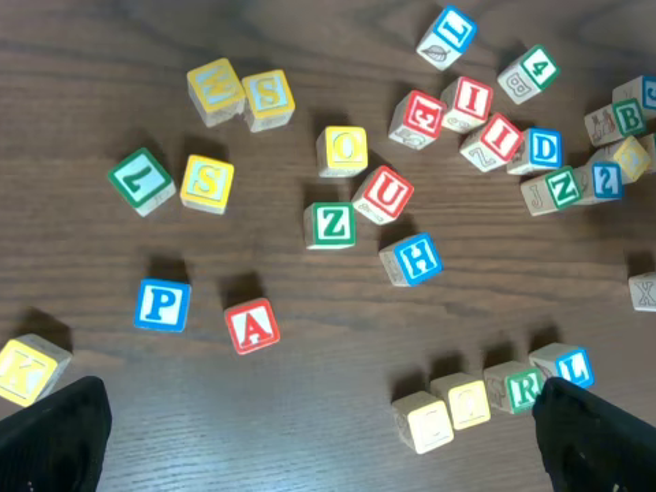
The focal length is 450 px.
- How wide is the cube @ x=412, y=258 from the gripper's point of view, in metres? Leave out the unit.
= 0.04
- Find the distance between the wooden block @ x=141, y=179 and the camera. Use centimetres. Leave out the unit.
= 28
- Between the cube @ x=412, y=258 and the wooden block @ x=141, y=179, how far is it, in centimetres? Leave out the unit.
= 19
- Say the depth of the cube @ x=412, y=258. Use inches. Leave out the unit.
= 13
